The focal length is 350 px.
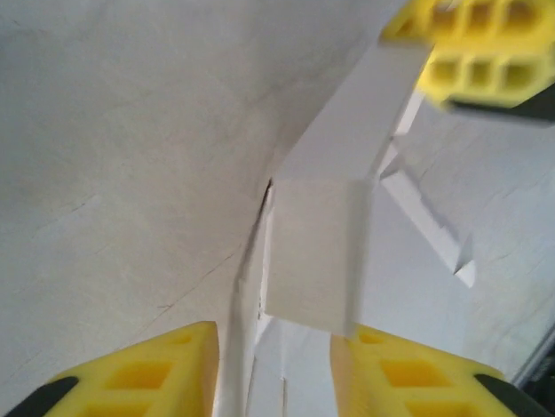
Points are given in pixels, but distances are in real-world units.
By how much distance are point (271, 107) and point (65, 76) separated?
0.138 m

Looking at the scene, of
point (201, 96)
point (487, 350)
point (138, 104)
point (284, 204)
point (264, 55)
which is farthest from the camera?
point (487, 350)

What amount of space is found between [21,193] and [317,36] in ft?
0.822

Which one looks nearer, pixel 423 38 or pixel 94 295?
pixel 423 38

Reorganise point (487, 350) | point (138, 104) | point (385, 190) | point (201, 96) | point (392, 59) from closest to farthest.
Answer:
point (392, 59), point (138, 104), point (201, 96), point (385, 190), point (487, 350)

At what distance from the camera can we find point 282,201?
8.7cm

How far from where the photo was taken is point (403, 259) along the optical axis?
318 mm

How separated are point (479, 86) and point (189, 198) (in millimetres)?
172

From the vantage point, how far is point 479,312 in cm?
36.3

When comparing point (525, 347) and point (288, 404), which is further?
point (525, 347)

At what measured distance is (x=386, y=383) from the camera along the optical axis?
0.205ft

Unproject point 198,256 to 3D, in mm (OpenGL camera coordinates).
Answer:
(-52, -31, -228)

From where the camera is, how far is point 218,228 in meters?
0.237

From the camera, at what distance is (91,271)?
0.198 metres

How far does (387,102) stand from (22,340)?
208mm

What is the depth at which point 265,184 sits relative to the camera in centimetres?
25.8

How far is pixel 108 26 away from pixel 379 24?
0.249 metres

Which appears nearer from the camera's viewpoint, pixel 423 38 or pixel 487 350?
pixel 423 38

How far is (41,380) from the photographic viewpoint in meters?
0.180

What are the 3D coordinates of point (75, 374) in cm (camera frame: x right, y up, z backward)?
(-3.8, -3.1, -6.5)

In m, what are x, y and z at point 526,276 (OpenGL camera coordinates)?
(0.293, -0.081, -0.412)

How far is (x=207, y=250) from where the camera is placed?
0.761 feet

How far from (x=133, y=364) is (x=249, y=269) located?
0.175 metres
